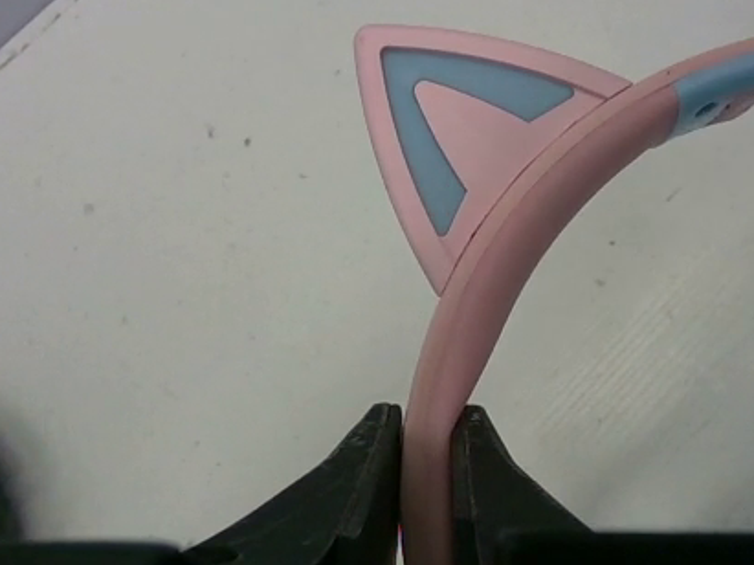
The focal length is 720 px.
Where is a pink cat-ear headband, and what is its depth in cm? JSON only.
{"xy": [499, 136], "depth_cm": 13.1}
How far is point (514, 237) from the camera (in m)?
0.123
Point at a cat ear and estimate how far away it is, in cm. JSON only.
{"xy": [463, 109], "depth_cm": 13.2}
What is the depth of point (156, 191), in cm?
43.8
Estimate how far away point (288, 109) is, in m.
0.438
